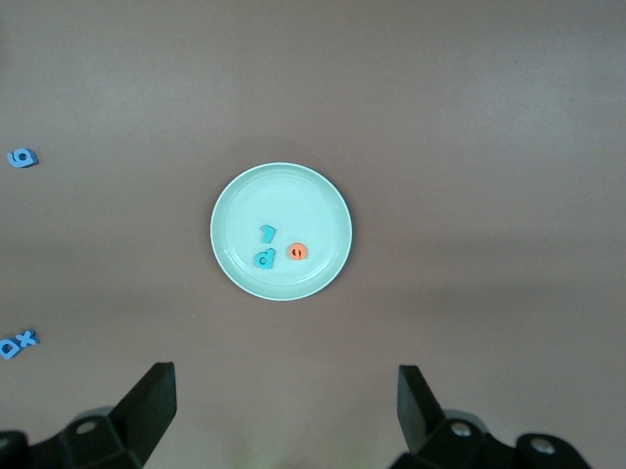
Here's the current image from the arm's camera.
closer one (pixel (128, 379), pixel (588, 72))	pixel (588, 72)
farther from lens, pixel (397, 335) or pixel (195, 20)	pixel (397, 335)
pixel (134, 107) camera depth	20.4in
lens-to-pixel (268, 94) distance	20.3in
